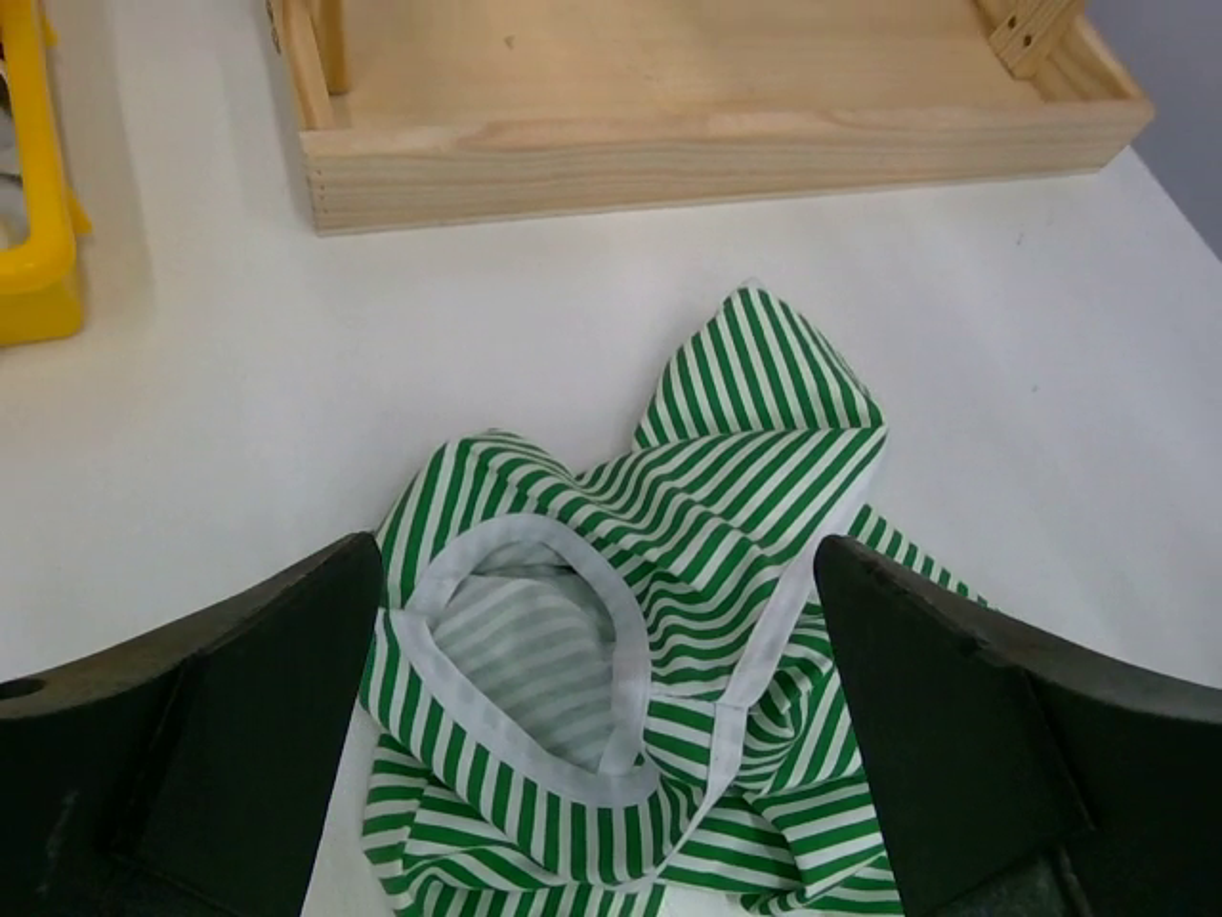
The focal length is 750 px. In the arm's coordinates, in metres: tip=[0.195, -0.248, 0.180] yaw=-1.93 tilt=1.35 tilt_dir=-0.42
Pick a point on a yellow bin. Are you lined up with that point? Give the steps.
Yellow bin: at (41, 291)
Spot straight below the gripper: (514, 694)
Offset right in the picture: about -0.195 m
Offset up in the picture: about 0.138 m
Picture right, in the arm's axes = (cos(yaw), sin(yaw)) = (cos(-1.93), sin(-1.93)) = (-0.352, -0.936)
Picture up, in the arm's axes = (-sin(yaw), cos(yaw)) = (0.936, -0.352)
Move = offset right * picture right + offset up * picture up = -0.195 * (-0.352, -0.936) + 0.138 * (0.936, -0.352) = (0.198, 0.134) m
Goal = tip + move = (0.195, -0.248) + (0.198, 0.134) = (0.393, -0.114) m
Length of the move = sqrt(0.198^2 + 0.134^2) = 0.239 m
Lined up (within 0.02 m)? 0.239 >= 0.02, so no
